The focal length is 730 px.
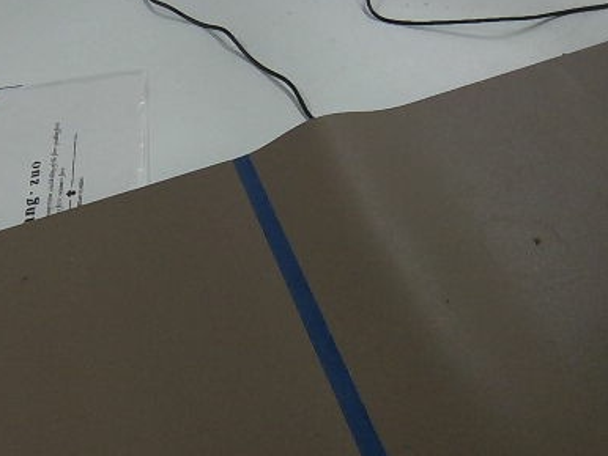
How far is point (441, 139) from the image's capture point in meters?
0.425

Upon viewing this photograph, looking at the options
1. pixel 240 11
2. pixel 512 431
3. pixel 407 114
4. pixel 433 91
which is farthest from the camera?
pixel 240 11

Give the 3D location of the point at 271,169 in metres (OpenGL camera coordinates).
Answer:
(-0.018, 0.033, -0.414)

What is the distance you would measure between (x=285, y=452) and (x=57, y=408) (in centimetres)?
10.9

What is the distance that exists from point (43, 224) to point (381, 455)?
22.3 cm

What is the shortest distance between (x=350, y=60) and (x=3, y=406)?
16.37 inches

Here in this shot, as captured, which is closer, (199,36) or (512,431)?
(512,431)

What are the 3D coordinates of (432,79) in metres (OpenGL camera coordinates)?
(0.103, 0.121, -0.611)

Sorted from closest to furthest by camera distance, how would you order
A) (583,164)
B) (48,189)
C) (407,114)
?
(583,164) → (407,114) → (48,189)

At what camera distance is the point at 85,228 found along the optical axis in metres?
0.397

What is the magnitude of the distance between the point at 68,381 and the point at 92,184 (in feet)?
0.803

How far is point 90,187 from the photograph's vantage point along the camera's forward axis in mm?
552

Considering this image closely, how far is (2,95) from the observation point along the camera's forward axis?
0.624 metres

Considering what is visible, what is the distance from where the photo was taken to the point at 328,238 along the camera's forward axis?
385mm

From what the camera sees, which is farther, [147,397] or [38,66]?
[38,66]

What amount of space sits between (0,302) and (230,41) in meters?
0.365

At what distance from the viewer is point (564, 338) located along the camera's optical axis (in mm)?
344

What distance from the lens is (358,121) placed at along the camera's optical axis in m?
0.431

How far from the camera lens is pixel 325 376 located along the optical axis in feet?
1.105

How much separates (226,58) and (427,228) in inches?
12.72

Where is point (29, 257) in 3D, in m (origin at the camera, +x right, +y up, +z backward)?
(-0.150, -0.016, -0.388)

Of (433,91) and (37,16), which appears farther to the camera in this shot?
(37,16)

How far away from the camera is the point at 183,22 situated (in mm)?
678
